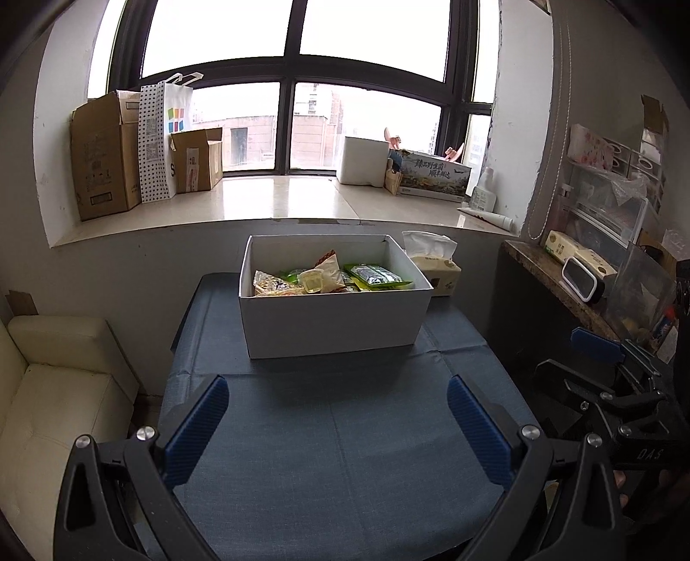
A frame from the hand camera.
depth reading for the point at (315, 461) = 28 cm
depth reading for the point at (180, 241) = 52 cm
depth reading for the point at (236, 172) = 93 cm
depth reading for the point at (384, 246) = 56 cm
